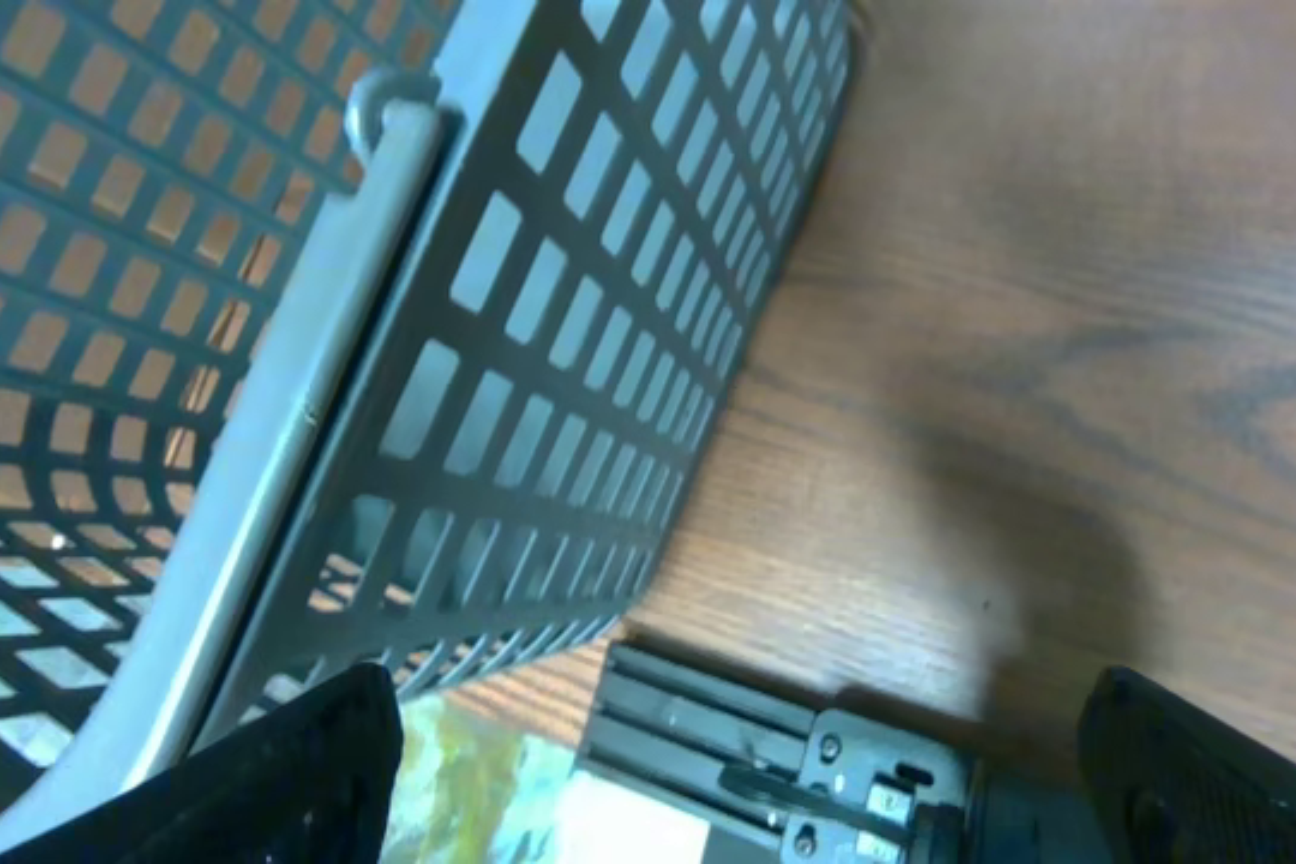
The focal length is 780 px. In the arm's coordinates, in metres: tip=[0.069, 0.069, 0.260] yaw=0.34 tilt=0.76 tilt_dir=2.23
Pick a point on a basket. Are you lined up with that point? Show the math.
Basket: at (512, 361)
Where the gripper would land if lowered straight down: (904, 662)
Error right in the image ≈ -0.067 m
Error up in the image ≈ 0.069 m
Image right, in the arm's axes = (cos(yaw), sin(yaw)) = (cos(0.34), sin(0.34)) = (0.943, 0.333)
Image up, in the arm's axes = (-sin(yaw), cos(yaw)) = (-0.333, 0.943)
Move = error right × image right + error up × image up = -0.067 × (0.943, 0.333) + 0.069 × (-0.333, 0.943) = (-0.086, 0.043) m
New position = tip + move = (0.069, 0.069) + (-0.086, 0.043) = (-0.017, 0.112) m
Distance to move = √((-0.086)² + 0.043²) = 0.096 m
Lined up (within 0.02 m)? 0.096 ≥ 0.02, so no
